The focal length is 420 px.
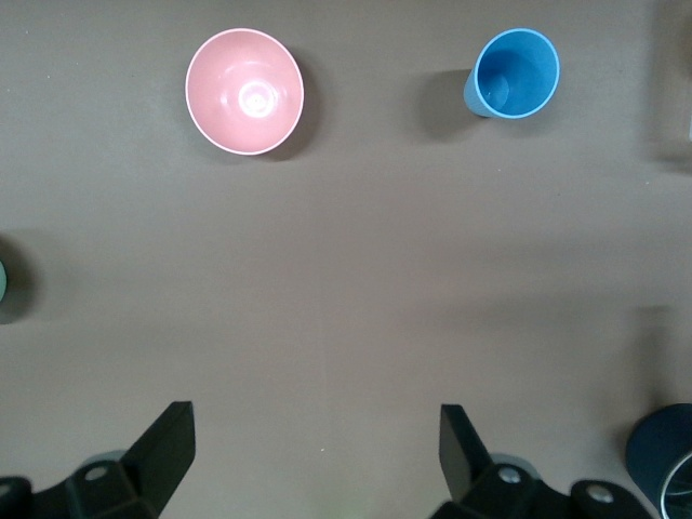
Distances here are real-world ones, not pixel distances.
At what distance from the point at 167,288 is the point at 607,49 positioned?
25.14 inches

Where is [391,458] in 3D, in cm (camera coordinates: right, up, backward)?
(6.5, -29.9, -62.9)

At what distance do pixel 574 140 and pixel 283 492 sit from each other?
0.65 metres

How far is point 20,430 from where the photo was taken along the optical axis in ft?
2.11

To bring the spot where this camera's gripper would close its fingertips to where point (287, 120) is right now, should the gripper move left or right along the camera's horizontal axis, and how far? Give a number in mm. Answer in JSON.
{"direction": "left", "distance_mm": 63}

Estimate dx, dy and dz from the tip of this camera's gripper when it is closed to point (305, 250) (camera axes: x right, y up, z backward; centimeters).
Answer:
(-4.7, 7.4, -39.9)

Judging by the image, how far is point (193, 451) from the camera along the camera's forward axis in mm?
150

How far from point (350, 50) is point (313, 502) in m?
0.65

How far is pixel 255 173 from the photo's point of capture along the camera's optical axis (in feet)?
1.78

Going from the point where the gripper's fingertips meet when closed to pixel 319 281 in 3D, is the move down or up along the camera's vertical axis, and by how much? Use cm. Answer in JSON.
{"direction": "up", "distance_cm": 3.2}

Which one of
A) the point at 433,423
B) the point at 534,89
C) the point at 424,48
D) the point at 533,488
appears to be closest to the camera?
the point at 533,488

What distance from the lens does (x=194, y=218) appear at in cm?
55.9

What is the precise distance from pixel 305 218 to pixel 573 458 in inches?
20.84

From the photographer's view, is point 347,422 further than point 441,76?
Yes

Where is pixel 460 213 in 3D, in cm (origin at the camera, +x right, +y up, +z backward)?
(14.5, 6.2, -54.4)

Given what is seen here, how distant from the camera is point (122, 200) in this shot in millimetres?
557

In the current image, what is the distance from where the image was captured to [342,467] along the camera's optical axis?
2.085 feet

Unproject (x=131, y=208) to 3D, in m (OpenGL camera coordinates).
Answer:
(-0.292, 0.071, -0.559)

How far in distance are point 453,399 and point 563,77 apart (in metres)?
0.45

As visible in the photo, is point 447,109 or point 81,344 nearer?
point 447,109

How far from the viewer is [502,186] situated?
534mm

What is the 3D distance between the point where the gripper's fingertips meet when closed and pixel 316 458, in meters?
0.53

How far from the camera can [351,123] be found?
52.4 cm

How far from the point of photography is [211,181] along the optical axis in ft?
1.79

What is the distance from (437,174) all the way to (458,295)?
0.17 metres

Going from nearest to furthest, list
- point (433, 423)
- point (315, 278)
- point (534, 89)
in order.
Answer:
1. point (534, 89)
2. point (315, 278)
3. point (433, 423)
